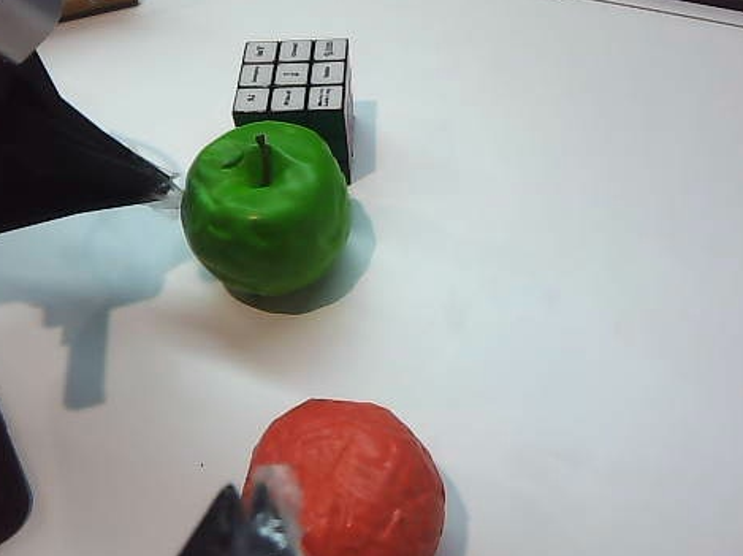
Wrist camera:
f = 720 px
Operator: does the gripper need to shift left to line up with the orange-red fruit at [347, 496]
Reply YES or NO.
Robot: NO
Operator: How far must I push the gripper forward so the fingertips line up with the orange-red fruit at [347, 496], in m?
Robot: 0.087m
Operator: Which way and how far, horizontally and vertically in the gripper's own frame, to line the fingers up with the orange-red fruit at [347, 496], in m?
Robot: 0.017m to the right; 0.113m down
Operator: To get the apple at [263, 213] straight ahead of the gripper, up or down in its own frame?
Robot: down
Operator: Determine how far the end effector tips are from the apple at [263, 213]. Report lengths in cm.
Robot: 21.5cm
